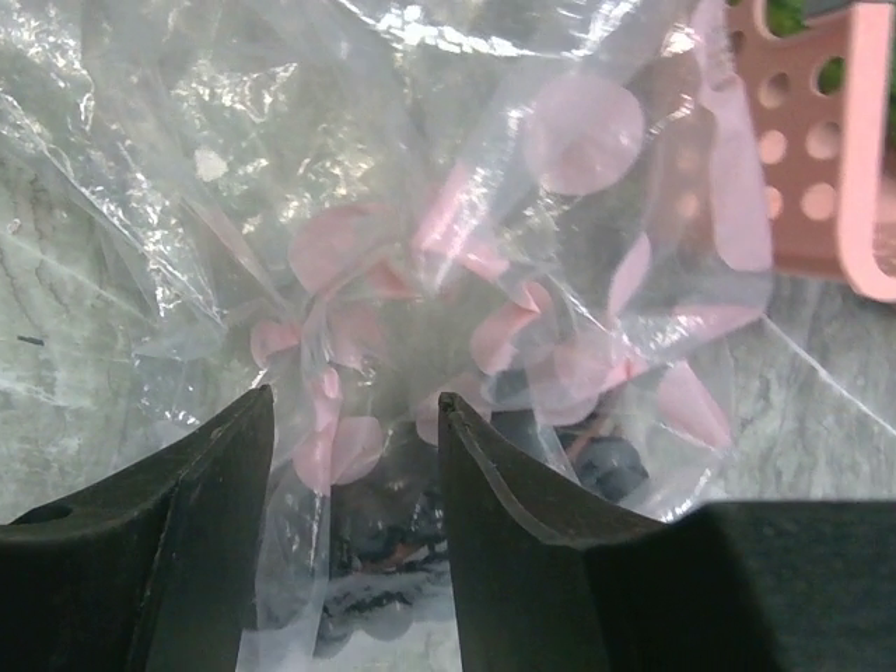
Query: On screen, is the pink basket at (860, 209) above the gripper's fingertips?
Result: Yes.
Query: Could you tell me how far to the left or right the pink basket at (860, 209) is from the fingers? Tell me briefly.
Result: Just about 11.5 cm right.
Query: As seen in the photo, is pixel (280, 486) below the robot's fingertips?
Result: Yes.
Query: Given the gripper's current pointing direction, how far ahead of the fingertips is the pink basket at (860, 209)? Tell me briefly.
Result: Roughly 2.8 cm.
